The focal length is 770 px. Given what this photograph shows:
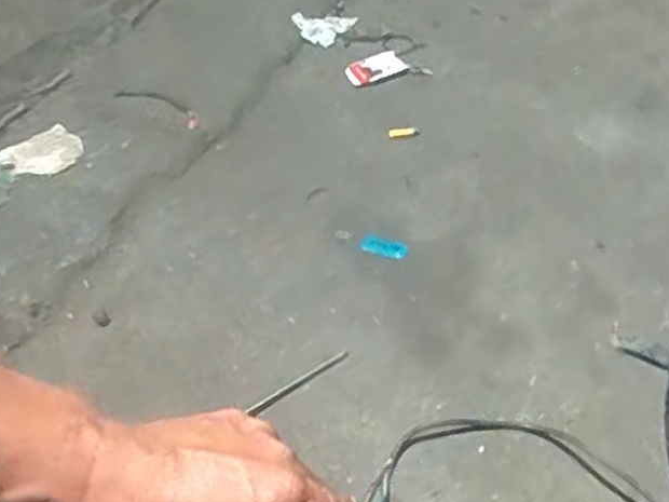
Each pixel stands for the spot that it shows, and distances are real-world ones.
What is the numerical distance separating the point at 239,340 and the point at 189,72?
424 mm

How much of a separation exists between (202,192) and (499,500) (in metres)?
0.509

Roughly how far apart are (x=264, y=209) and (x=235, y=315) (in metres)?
0.160

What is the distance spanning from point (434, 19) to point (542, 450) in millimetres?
695

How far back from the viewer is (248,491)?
301 millimetres

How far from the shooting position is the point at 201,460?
0.307 meters

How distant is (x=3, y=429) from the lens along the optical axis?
0.916 ft

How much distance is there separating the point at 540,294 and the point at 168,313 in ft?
1.291

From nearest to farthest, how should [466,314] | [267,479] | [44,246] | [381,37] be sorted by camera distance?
1. [267,479]
2. [466,314]
3. [44,246]
4. [381,37]

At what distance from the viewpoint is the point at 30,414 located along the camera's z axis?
0.952 feet

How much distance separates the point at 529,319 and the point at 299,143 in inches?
14.89

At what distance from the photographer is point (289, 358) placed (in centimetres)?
77.1

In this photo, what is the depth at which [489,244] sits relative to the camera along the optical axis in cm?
85.0

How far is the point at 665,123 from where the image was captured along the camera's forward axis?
96.1 cm

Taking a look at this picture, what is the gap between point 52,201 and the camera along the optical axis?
931 mm

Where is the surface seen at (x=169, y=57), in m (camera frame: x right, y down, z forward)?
(-0.219, -0.259, 1.056)

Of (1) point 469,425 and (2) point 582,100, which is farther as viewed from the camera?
(2) point 582,100

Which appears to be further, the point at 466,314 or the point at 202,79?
the point at 202,79

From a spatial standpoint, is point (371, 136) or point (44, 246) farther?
point (371, 136)

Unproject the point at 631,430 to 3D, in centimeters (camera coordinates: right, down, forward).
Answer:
(27.3, 16.5, 68.5)

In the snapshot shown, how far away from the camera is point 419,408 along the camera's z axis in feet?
2.379

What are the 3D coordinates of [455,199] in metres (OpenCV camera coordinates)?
(0.142, -0.061, 0.892)

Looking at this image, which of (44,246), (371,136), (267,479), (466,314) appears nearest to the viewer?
(267,479)
